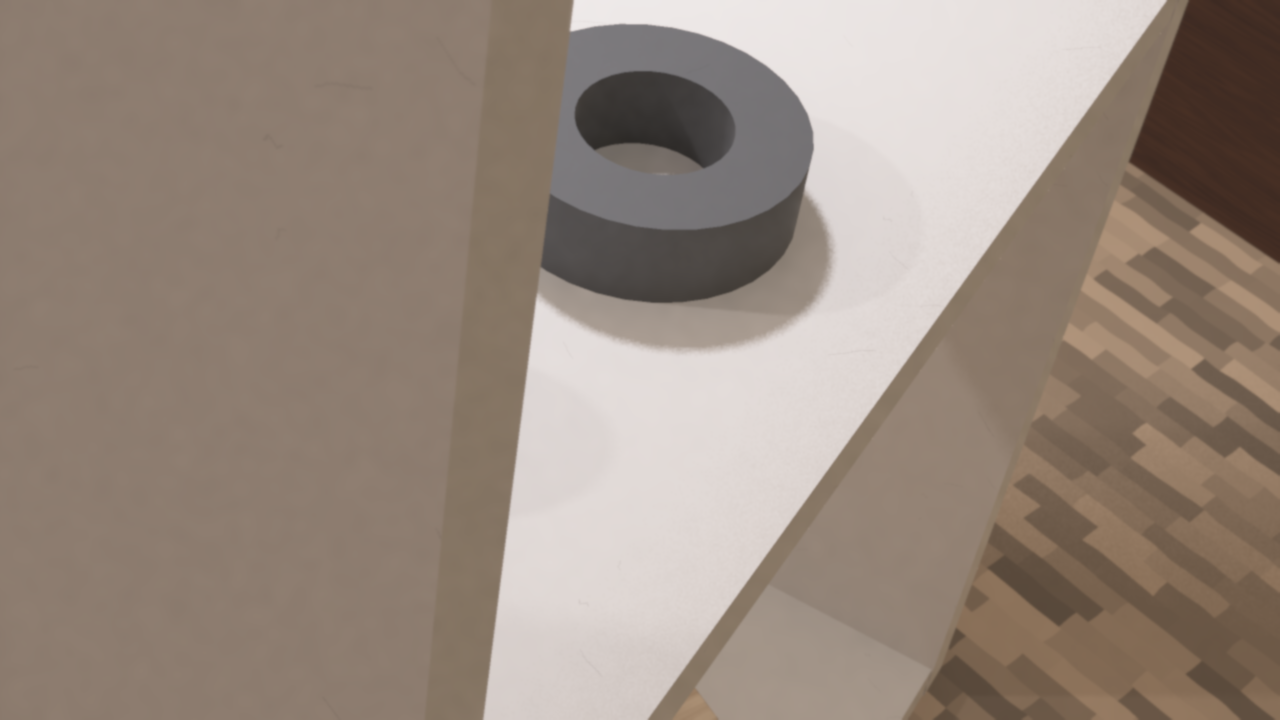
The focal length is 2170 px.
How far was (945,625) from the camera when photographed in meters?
0.703

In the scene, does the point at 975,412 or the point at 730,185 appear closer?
the point at 730,185

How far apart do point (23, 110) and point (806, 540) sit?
52.2cm

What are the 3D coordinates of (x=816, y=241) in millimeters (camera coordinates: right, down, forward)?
(35, -24, 436)

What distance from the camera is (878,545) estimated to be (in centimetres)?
69.7

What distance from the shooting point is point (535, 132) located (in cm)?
19.2

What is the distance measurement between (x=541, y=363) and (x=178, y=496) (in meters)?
0.167

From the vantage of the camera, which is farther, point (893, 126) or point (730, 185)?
point (893, 126)

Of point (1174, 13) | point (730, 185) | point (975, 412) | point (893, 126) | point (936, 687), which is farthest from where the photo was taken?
point (936, 687)

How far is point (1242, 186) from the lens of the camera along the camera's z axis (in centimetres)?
216.5

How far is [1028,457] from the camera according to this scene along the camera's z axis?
81.4 centimetres

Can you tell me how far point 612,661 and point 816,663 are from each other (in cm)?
36.8

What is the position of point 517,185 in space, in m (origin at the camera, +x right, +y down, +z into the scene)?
(-0.011, -0.016, 0.194)

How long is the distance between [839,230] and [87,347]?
23.2 cm

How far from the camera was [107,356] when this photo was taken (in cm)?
22.9

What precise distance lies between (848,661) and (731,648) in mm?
39

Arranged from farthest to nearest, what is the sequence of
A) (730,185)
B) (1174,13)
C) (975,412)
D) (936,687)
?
(936,687), (975,412), (1174,13), (730,185)

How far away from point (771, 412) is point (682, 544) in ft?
0.123

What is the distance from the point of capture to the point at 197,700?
0.264m

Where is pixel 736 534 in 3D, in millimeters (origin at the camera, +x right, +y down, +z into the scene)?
(17, 30, 378)

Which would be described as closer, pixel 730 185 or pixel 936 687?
pixel 730 185

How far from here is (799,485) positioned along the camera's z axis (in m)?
0.388

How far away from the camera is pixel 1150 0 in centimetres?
51.1
